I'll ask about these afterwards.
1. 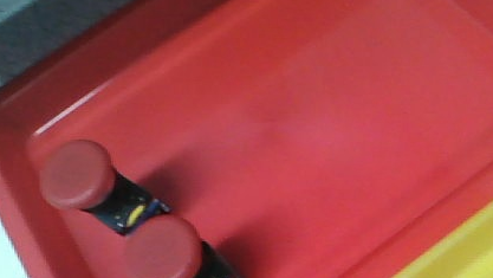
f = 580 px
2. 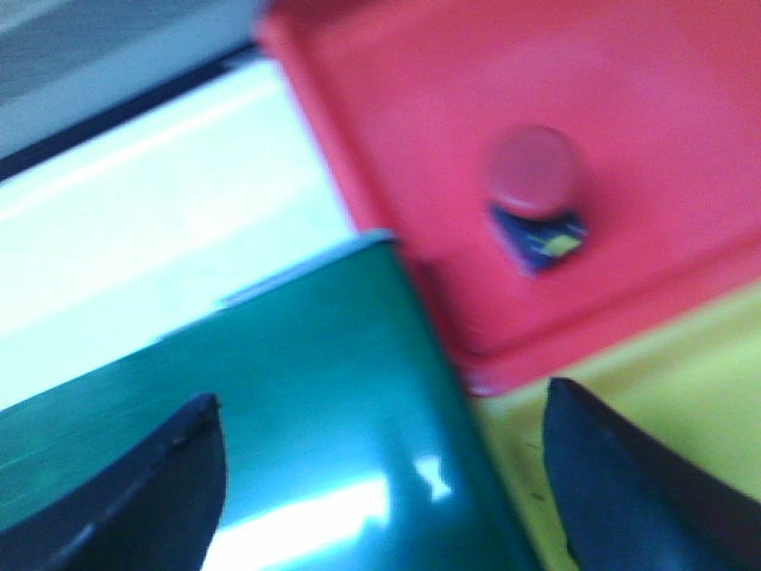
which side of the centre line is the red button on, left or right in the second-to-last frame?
left
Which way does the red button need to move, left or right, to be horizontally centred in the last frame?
left
